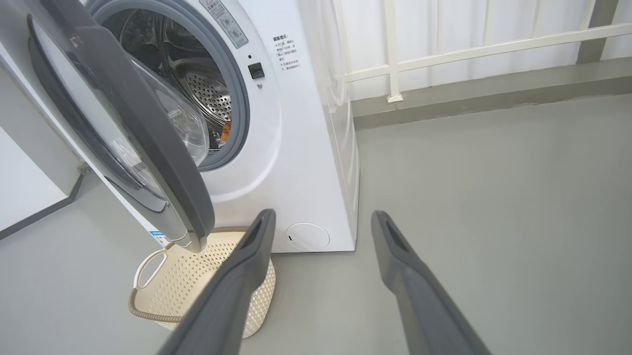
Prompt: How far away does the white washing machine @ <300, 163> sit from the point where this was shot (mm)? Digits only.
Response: 443

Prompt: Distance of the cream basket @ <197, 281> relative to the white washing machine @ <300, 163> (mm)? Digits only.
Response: 446

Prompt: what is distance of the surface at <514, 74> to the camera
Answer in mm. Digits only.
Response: 1057

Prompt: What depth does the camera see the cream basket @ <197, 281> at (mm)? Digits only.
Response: 624

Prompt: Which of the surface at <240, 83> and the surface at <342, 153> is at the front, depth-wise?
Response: surface at <240, 83>

